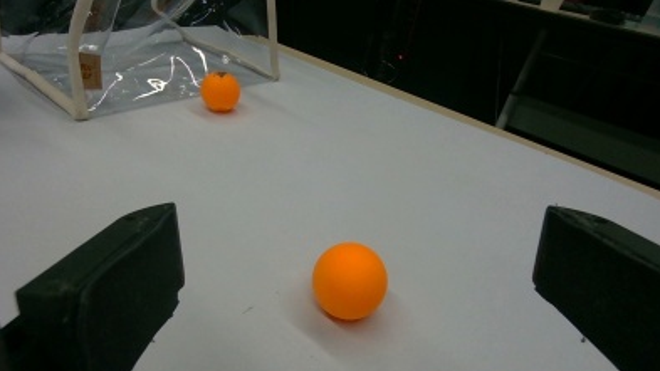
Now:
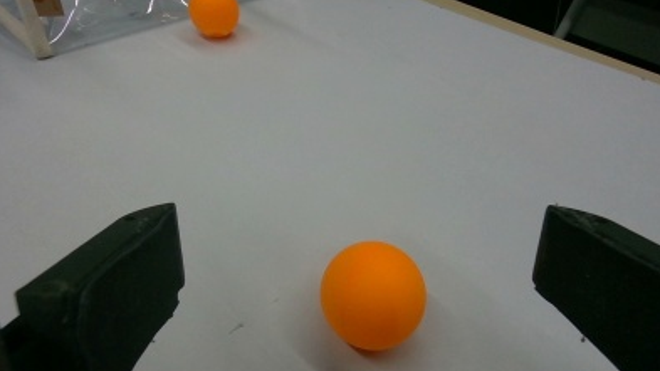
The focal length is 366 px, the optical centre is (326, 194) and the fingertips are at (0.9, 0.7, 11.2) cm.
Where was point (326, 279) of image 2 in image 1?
[317, 266]
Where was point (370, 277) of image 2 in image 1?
[349, 262]
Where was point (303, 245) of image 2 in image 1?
[294, 256]
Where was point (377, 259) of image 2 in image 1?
[353, 251]
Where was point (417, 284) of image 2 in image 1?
[382, 271]
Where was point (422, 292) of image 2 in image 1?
[385, 277]
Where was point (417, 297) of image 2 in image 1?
[382, 279]
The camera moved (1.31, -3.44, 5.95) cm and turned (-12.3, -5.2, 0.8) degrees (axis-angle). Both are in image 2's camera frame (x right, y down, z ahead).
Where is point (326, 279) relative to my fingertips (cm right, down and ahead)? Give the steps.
Match in image 1: (317, 266)
Lens distortion: small
With the camera's turn undone = (317, 266) rotated by (12.3, 5.2, -0.8) degrees = (351, 186)
Parallax in y = 186 - 279 = -93 px
Pixels from centre = 186 - 194 = -8 px
Depth = (focal length × move down - pixels from centre × move ahead) / parallax = (366 × (-3.44) - (-8) × 5.95) / (-93) = (-1259.04 - (-47.6)) / (-93) = -1211.44 / (-93) = 13.0 cm
Right of the camera = (x - centre x) × depth / focal length = (326 - 326) × 13.0 / 366 = 0.0 cm
Down from the camera = (y - centre y) × depth / focal length = (279 - 194) × 13.0 / 366 = 3.0 cm
Offset = (right, down, depth) - fingertips = (0.0, 3.0, 13.0) - (0.9, 0.7, 11.2) = (-0.9, 2.3, 1.8) cm
If I closed now, would that point be between the fingertips? no
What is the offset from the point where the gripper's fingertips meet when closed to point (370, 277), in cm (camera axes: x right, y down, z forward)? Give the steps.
Match in image 1: (349, 262)
Lens distortion: small
With the camera's turn undone = (349, 262) rotated by (12.3, 5.2, -0.8) degrees = (382, 182)
Parallax in y = 182 - 277 = -95 px
Pixels from centre = 182 - 194 = -12 px
Depth = (focal length × move down - pixels from centre × move ahead) / parallax = (366 × (-3.44) - (-12) × 5.95) / (-95) = (-1259.04 - (-71.4)) / (-95) = -1187.64 / (-95) = 12.5 cm
Right of the camera = (x - centre x) × depth / focal length = (370 - 326) × 12.5 / 366 = 1.5 cm
Down from the camera = (y - centre y) × depth / focal length = (277 - 194) × 12.5 / 366 = 2.8 cm
Offset = (right, down, depth) - fingertips = (1.5, 2.8, 12.5) - (0.9, 0.7, 11.2) = (0.6, 2.1, 1.3) cm
If I closed now, would that point be between the fingertips? no
